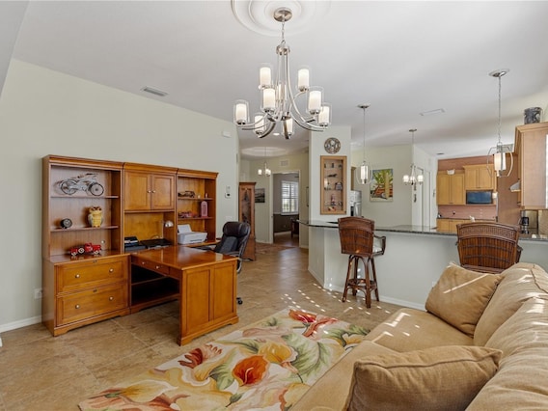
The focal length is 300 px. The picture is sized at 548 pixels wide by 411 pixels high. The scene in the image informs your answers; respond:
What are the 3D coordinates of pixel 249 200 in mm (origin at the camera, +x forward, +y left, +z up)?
(7582, 631, 135)

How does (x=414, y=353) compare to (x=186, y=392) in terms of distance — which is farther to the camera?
(x=186, y=392)

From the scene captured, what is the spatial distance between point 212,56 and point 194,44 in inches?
10.2

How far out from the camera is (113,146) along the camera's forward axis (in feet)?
12.9

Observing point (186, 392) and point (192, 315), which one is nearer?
point (186, 392)

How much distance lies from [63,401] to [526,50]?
4899mm

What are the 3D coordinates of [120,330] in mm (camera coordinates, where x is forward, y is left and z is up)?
(3096, 1612, -1307)

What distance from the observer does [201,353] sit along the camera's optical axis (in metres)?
2.62

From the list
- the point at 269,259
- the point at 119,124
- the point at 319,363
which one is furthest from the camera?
the point at 269,259

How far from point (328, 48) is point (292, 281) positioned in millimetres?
3497

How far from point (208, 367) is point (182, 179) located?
3.04m

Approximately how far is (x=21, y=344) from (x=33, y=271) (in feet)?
2.71

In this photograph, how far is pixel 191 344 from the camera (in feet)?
9.14

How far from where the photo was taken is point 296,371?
2387 mm

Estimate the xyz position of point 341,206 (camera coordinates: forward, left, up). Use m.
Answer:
(5.86, -1.31, -0.03)

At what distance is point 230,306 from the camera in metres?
3.28

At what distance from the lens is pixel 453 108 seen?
4.73 m

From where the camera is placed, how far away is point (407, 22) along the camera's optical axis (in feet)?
8.17

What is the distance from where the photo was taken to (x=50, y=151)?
11.2ft

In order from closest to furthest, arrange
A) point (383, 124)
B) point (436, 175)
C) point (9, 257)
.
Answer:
point (9, 257)
point (383, 124)
point (436, 175)

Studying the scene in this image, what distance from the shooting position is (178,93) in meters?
4.07

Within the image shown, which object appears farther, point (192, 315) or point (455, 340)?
point (192, 315)

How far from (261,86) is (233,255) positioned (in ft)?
7.78
